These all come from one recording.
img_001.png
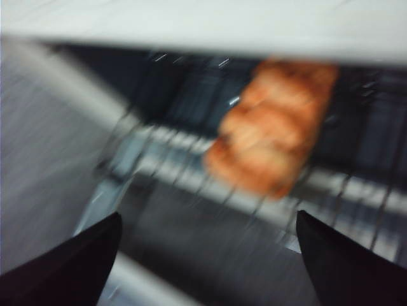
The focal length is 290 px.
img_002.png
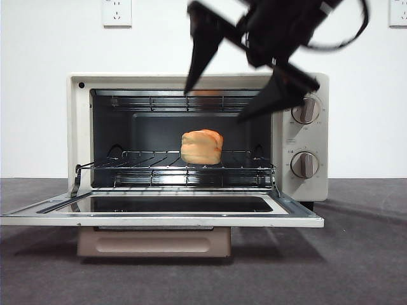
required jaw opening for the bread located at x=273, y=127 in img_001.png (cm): 5.3
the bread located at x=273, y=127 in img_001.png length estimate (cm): 8.5
